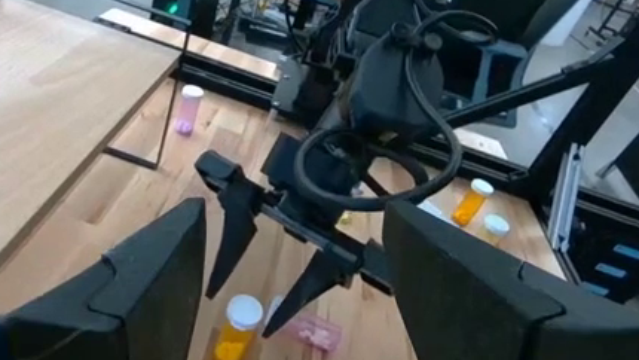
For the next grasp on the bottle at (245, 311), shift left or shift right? Left
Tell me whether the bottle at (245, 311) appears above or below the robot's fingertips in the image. Below
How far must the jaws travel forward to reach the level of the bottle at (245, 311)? 19.3 cm
